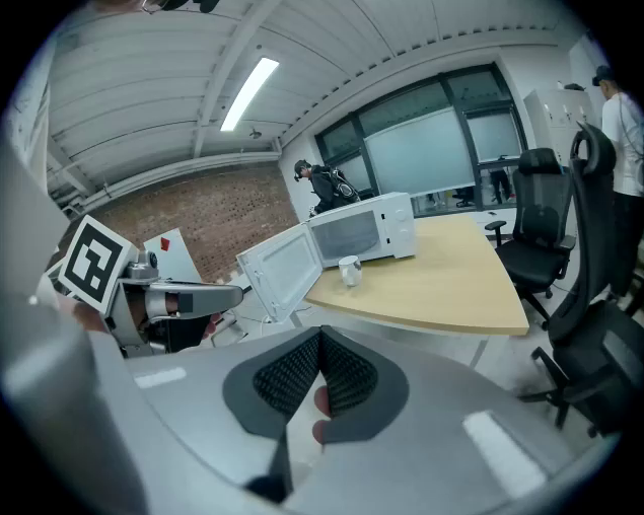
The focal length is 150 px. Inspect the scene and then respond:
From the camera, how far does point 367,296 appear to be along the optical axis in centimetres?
46.5

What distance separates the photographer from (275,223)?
3.492m

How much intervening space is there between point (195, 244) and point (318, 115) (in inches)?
130.30

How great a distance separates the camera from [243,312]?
2127 millimetres

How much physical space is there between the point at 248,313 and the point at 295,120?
369.9cm

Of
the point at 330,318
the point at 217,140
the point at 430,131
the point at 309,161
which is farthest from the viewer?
the point at 309,161

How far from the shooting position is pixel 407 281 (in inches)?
18.00

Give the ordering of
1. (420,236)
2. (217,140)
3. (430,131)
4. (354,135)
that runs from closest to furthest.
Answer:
(420,236)
(430,131)
(217,140)
(354,135)

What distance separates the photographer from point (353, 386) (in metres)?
0.071

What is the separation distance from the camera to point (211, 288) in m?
0.122

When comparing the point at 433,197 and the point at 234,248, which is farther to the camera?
the point at 234,248

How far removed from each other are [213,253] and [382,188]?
342.4 centimetres

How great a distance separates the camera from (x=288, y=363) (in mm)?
74

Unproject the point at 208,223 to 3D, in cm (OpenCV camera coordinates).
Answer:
(-213.3, -63.3, 246.1)

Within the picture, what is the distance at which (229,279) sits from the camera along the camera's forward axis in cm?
277.4

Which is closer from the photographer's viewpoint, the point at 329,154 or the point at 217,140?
the point at 217,140

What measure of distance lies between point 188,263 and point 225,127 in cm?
193.9

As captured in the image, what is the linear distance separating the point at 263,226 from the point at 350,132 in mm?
2717

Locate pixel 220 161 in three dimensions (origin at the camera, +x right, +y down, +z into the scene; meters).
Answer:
(-1.903, -1.790, 2.280)

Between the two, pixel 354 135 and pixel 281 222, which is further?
pixel 281 222

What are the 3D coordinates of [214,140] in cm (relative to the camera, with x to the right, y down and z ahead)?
(-189.4, -205.2, 196.0)

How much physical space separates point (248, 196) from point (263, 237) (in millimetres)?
966

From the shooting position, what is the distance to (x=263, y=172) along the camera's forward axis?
3.191 m
